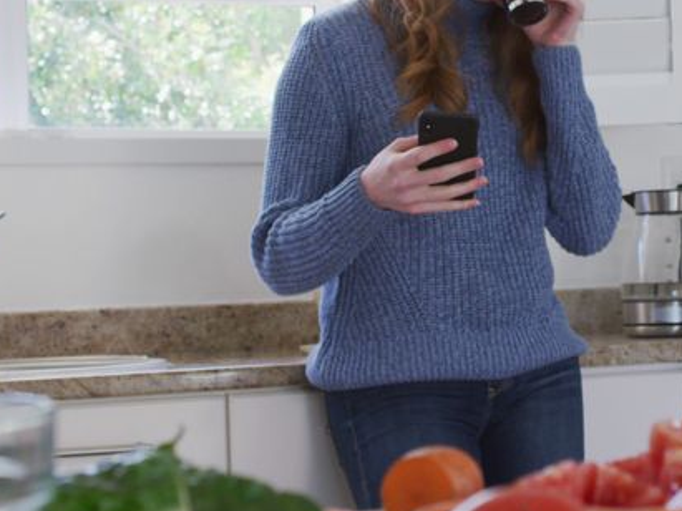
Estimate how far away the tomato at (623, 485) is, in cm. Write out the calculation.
Endpoints: (591, 492), (664, 493)
Actual span ≈ 3.3 cm
Span in the image = √((664 − 591)² + (493 − 492)²) = 73 px
Focal length ≈ 1760 px
Depth = focal length × actual span ÷ span in the image = 1760 × 3.3 ÷ 73 = 79.6 cm
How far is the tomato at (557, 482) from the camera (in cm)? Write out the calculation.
Endpoints: (512, 484), (587, 502)
Actual span ≈ 3.4 cm
Span in the image = √((587 − 512)² + (502 − 484)²) = 77 px
Depth = focal length × actual span ÷ span in the image = 1760 × 3.4 ÷ 77 = 77.7 cm
